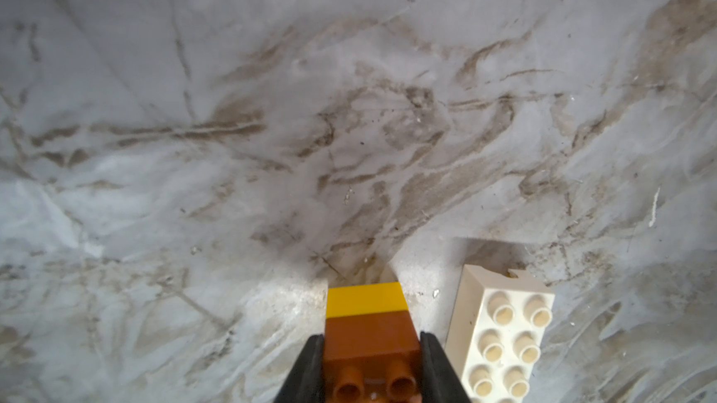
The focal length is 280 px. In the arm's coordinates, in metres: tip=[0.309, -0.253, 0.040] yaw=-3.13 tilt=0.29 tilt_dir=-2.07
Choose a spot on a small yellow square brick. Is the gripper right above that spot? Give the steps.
Small yellow square brick: pixel (364, 299)
Where the gripper would land: (373, 349)
Error right in the image ≈ -0.001 m
Error up in the image ≈ 0.005 m
Image right, in the arm's axes = (cos(yaw), sin(yaw)) = (cos(-3.13), sin(-3.13)) = (-1.000, -0.012)
Image up, in the arm's axes = (-sin(yaw), cos(yaw)) = (0.012, -1.000)
Move = error right × image right + error up × image up = -0.001 × (-1.000, -0.012) + 0.005 × (0.012, -1.000) = (0.001, -0.005) m
Goal = tip + move = (0.309, -0.253) + (0.001, -0.005) = (0.310, -0.258) m
Distance to move = √(0.001² + (-0.005)²) = 0.005 m
Lined up (within 0.02 m)? 0.005 < 0.02, so yes
